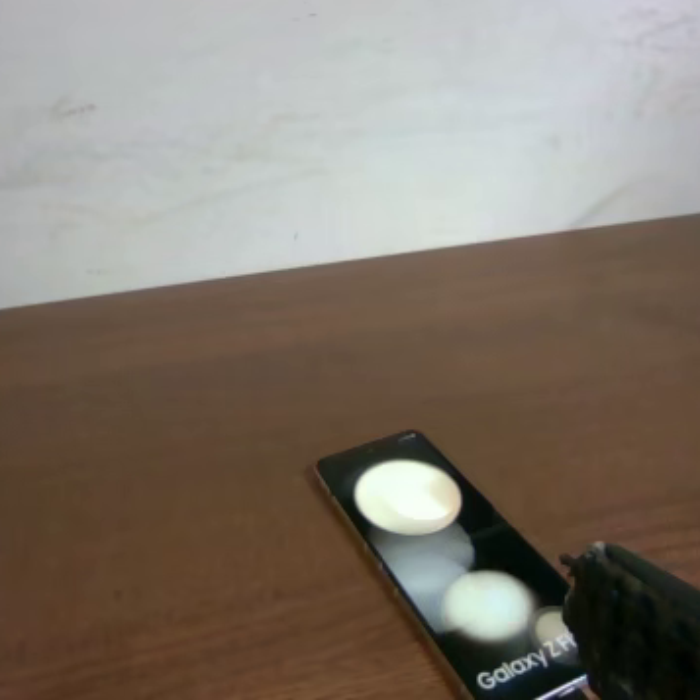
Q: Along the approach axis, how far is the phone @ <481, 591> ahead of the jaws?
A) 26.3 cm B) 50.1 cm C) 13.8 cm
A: C
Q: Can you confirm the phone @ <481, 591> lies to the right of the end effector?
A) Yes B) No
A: A
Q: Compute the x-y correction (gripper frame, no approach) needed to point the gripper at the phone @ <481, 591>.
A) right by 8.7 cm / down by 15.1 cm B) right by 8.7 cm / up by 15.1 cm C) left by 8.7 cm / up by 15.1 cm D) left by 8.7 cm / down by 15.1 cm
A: A
